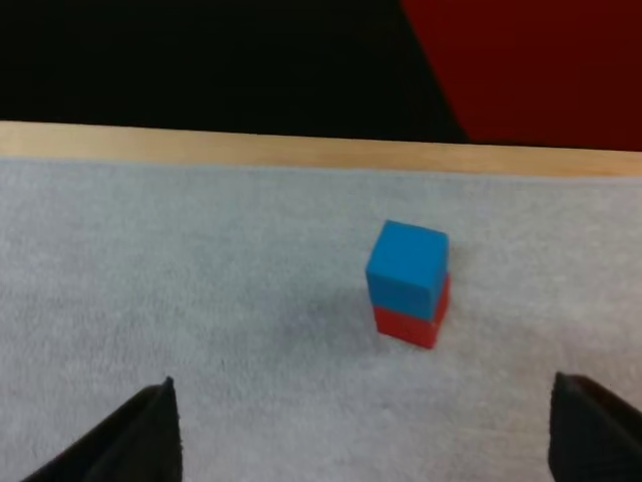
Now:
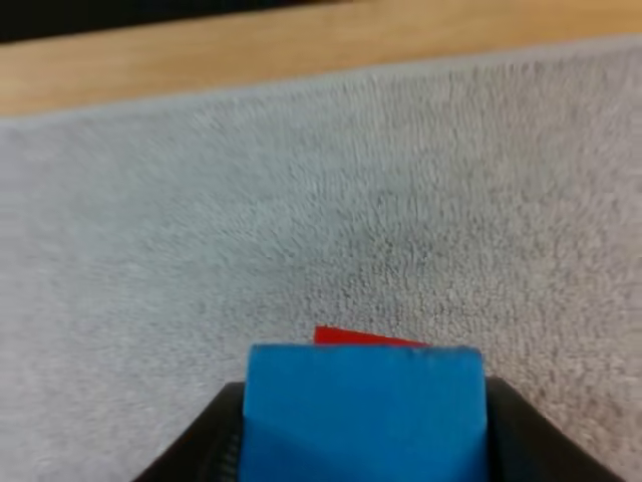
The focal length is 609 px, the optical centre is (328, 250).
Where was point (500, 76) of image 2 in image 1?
[502, 184]
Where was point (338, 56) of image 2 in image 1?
[423, 163]
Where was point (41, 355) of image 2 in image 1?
[249, 271]
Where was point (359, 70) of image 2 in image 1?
[432, 171]
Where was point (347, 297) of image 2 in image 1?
hidden
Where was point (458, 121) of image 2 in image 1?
[477, 200]
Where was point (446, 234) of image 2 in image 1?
[461, 248]
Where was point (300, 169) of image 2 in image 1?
[394, 209]
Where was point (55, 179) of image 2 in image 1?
[271, 195]
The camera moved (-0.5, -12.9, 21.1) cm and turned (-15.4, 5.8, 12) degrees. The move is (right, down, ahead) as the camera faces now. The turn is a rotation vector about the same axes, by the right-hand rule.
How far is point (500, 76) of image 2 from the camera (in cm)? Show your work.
Match in image 1: (502, 184)
Lens distortion: small
With the camera's turn undone = (502, 184) rotated by (15.4, -5.8, -12) degrees = (412, -18)
Parallax in y = -18 − 76 = -94 px
Pixels from centre = -18 − 250 = -268 px
Depth = (focal length × move down − pixels from centre × move ahead) ÷ parallax = (609 × (-12.9) − (-268) × 21.1) ÷ (-94) = (-7856.1 − (-5654.8)) ÷ (-94) = -2201.3 ÷ (-94) = 23.4 cm
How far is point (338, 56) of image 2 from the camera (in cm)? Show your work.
Match in image 1: (423, 163)
Lens distortion: small
With the camera's turn undone = (423, 163) rotated by (15.4, -5.8, -12) degrees = (326, -26)
Parallax in y = -26 − 56 = -82 px
Pixels from centre = -26 − 250 = -276 px
Depth = (focal length × move down − pixels from centre × move ahead) ÷ parallax = (609 × (-12.9) − (-276) × 21.1) ÷ (-82) = (-7856.1 − (-5823.6)) ÷ (-82) = -2032.5 ÷ (-82) = 24.8 cm
